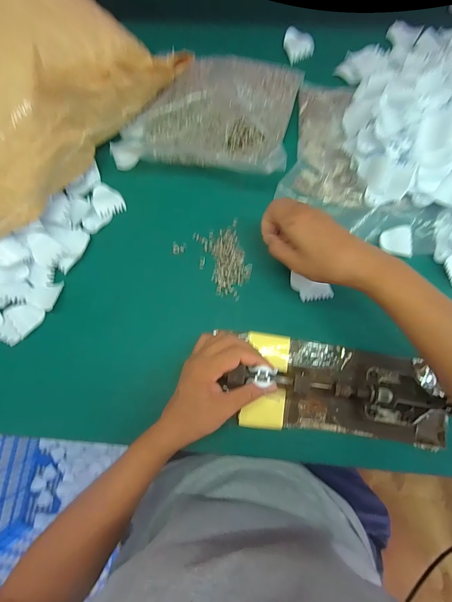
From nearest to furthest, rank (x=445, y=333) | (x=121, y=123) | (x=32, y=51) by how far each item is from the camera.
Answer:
1. (x=445, y=333)
2. (x=32, y=51)
3. (x=121, y=123)

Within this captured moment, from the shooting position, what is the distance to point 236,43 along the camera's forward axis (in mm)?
592

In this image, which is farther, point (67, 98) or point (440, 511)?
point (440, 511)

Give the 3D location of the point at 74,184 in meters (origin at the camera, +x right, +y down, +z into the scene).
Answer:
(-0.209, -0.162, 0.414)

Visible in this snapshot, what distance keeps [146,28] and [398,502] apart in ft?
3.610

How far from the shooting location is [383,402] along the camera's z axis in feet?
1.009

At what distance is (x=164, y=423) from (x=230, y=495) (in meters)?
0.151

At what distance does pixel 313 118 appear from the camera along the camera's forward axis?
1.435 feet

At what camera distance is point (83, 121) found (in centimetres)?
37.5

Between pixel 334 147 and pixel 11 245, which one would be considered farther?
pixel 334 147

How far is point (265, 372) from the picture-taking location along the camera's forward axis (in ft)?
1.053

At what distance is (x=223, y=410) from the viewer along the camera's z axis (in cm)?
31.4

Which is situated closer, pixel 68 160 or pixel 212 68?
pixel 68 160

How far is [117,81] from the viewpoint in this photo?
0.368 meters

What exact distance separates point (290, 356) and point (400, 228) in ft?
0.734

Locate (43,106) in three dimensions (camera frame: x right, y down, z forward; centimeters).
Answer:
(-20.5, -21.8, 33.6)

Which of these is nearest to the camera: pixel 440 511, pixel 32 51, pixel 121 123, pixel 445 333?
pixel 445 333

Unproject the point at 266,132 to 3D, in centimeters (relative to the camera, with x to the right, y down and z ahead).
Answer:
(5.6, -23.6, 41.9)

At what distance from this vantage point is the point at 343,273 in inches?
10.99

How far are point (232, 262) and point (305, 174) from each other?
0.165m

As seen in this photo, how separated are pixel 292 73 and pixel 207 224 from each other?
251 mm

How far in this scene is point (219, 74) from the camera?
1.357ft

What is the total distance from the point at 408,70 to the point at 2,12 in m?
0.508
